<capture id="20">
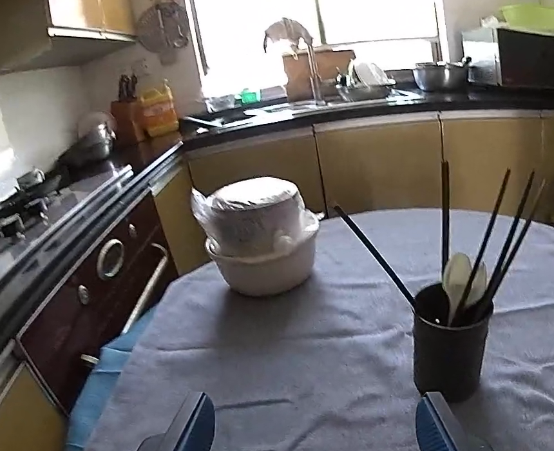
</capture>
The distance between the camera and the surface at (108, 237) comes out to 697 millimetres.
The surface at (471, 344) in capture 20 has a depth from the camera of 320 millimetres.
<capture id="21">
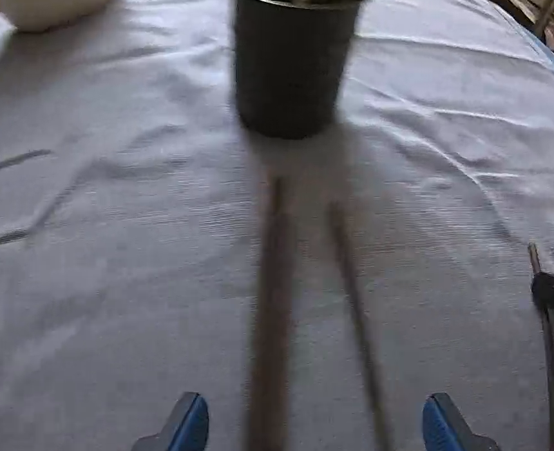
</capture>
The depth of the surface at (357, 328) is 194 millimetres.
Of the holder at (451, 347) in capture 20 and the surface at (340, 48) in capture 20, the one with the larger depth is the surface at (340, 48) in capture 20.
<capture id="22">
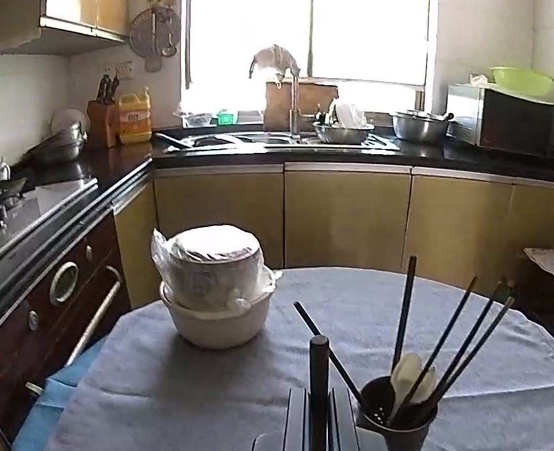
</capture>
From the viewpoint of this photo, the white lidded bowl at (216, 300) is 539 millimetres away.
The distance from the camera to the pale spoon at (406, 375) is 360 millimetres.
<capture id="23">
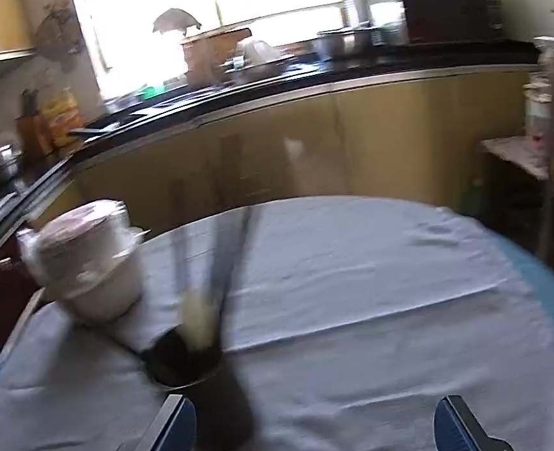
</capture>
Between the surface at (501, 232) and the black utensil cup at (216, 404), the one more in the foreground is the black utensil cup at (216, 404).
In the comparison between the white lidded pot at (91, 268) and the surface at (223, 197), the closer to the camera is the white lidded pot at (91, 268).
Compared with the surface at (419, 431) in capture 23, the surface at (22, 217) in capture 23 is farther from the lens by 542 millimetres.
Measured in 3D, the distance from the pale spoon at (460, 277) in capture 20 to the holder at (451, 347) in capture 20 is 74 millimetres.
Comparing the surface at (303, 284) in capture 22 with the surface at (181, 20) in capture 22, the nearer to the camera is the surface at (303, 284) in capture 22.
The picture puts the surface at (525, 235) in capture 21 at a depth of 235 millimetres.
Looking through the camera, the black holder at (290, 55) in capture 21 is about 208 millimetres away.
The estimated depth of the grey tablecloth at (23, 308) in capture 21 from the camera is 190 millimetres.
